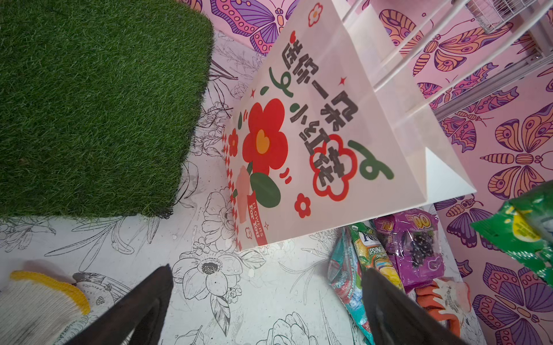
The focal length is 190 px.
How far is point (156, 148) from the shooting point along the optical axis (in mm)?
303

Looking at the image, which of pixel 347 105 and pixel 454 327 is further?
pixel 454 327

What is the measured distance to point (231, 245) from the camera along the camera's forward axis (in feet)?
1.011

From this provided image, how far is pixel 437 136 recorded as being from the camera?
0.187 m

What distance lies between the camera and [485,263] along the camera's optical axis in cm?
60.4

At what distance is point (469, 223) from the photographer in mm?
658

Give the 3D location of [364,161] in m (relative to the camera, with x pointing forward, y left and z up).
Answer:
(0.136, -0.069, 0.005)

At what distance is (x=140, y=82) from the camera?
1.094ft

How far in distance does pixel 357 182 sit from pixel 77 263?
307mm

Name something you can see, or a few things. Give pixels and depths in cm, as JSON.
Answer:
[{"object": "teal packet", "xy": [344, 284], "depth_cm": 33.9}, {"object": "white knitted glove", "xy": [39, 301], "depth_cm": 18.9}, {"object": "purple grape bag", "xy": [415, 241], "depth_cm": 42.4}]

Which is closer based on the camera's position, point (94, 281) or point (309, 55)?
point (309, 55)

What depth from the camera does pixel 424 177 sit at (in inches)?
4.63

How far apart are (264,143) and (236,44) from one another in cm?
39.0

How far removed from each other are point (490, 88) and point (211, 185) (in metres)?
0.970

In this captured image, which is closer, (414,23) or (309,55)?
(309,55)

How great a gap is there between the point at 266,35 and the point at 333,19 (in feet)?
1.471

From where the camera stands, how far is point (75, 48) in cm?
30.3

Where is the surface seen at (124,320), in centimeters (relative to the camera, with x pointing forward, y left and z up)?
(6.0, 4.4, -4.4)
